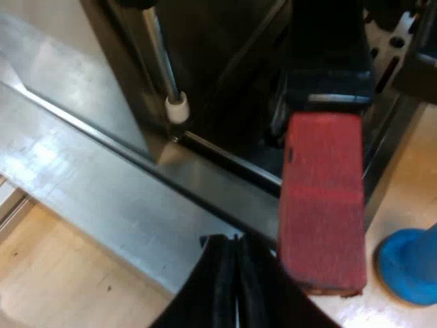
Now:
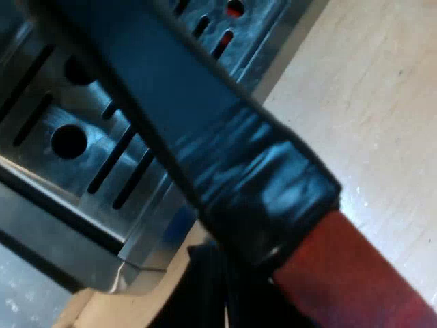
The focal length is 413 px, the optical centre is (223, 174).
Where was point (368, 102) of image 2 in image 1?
out of view
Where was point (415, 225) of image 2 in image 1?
out of view
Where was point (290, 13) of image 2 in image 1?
out of view
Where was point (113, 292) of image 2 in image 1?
hidden
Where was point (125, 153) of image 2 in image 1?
hidden
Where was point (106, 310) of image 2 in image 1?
hidden
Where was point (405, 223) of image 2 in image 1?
out of view
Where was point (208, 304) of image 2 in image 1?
on the gripper
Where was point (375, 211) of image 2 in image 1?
out of view
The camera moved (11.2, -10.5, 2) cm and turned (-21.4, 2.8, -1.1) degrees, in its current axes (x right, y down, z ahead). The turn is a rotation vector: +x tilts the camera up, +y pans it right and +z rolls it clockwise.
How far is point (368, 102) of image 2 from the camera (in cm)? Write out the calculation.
Same point in image 1: out of view, so can't triangulate
Depth by eye ≈ 28.4 cm
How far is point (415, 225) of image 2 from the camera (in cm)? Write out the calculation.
Same point in image 1: out of view, so can't triangulate
Depth by eye ≈ 27.6 cm
